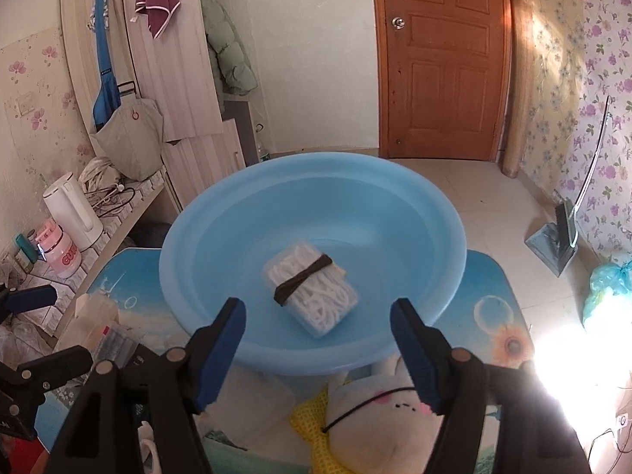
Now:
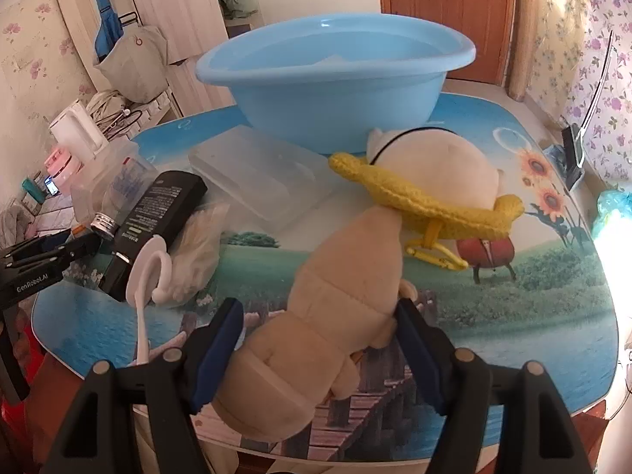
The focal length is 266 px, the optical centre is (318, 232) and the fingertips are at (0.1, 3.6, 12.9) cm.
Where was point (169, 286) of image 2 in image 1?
out of view
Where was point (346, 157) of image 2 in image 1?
[303, 421]
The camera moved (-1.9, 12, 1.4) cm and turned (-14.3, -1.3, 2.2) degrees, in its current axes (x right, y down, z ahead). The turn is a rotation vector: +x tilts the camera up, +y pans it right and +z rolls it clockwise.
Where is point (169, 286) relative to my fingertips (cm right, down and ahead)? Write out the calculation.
Same point in image 1: out of view, so can't triangulate
Depth: about 13.5 cm
Right of the camera: about -8.7 cm
Down from the camera: about 3.2 cm
Offset = (right, down, depth) - fingertips = (-8.7, 3.2, 13.5) - (0.1, 3.6, 12.9) = (-8.8, -0.4, 0.6) cm
Between the fingers? no
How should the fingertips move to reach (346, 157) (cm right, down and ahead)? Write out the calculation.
Same point in image 1: (303, 421)
Lens distortion: too large to triangulate
Depth: about 14.8 cm
Right of the camera = (x - centre x) * depth / focal length = (346 - 318) * 14.8 / 266 = 1.6 cm
Down from the camera = (y - centre y) * depth / focal length = (157 - 232) * 14.8 / 266 = -4.2 cm
Offset = (right, down, depth) - fingertips = (1.6, -4.2, 14.8) - (0.1, 3.6, 12.9) = (1.5, -7.8, 1.9) cm
Between the fingers? no
